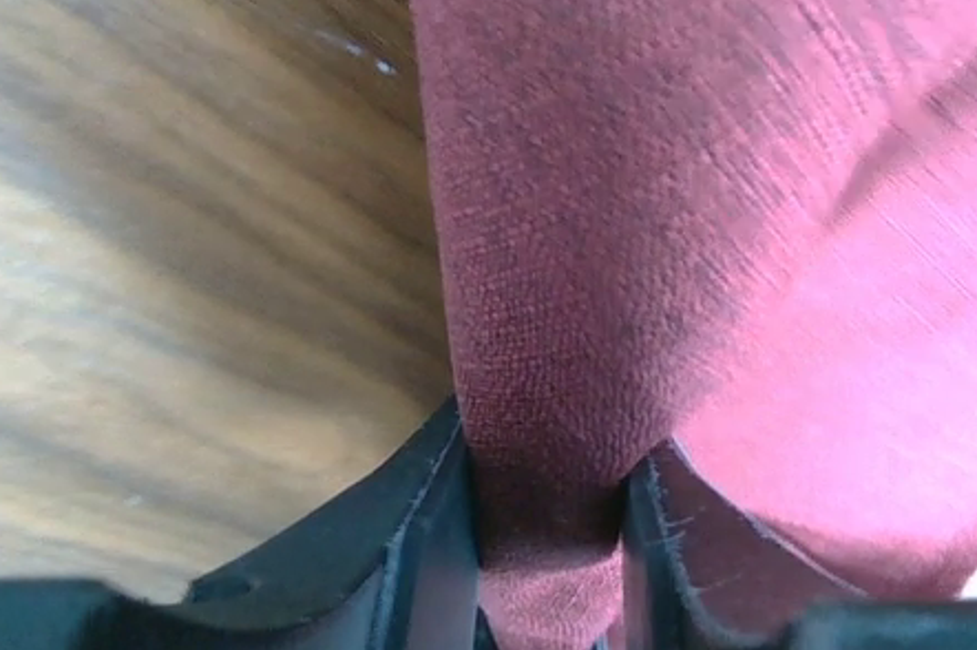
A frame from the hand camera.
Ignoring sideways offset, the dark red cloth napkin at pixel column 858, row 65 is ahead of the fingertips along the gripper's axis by 2.1 cm.
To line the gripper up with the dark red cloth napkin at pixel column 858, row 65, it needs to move 4.5 cm to the right.
